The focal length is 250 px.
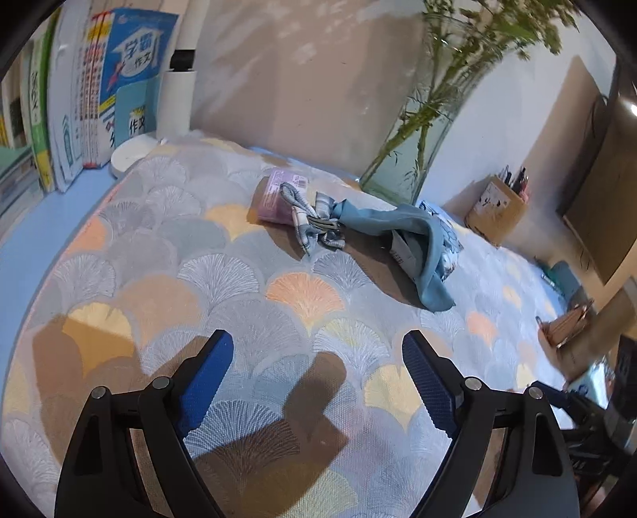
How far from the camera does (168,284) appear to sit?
140 mm

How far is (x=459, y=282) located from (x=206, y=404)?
27.9 centimetres

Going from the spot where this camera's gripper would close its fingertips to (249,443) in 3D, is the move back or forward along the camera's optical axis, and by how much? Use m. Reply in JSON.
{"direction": "back", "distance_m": 0.035}

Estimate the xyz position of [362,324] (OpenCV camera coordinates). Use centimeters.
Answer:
(3.3, 4.2, 17.1)

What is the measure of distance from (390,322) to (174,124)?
13.69 inches

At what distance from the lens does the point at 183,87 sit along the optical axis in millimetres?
215

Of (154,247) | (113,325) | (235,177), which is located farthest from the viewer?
(235,177)

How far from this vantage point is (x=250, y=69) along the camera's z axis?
25.9 cm

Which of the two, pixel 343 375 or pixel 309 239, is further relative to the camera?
pixel 309 239

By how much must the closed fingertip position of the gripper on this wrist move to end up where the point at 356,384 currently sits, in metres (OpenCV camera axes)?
(0.026, 0.038, 0.006)

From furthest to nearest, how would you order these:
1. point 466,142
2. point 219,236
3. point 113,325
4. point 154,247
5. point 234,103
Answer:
point 466,142 → point 234,103 → point 219,236 → point 154,247 → point 113,325

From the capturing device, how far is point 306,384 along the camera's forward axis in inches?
5.04

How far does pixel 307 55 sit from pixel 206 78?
0.502ft

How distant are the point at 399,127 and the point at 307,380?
316mm

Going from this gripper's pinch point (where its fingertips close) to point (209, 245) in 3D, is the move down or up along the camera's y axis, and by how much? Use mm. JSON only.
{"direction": "up", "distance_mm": 50}

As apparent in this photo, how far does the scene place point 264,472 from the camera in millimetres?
86

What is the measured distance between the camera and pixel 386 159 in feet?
1.035

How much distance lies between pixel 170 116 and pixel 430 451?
17.13 inches

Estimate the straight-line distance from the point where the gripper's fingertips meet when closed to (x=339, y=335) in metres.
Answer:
0.034

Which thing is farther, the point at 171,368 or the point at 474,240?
the point at 474,240

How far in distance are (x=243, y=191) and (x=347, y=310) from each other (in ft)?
0.513

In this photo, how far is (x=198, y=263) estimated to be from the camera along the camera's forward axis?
15.9 cm

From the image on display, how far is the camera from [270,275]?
0.175 metres

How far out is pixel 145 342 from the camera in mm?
109

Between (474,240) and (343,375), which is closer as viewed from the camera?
(343,375)

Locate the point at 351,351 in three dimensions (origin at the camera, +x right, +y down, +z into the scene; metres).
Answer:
(0.023, 0.056, 0.153)

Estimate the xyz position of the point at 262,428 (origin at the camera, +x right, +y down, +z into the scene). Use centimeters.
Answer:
(-2.7, 8.3, 10.3)
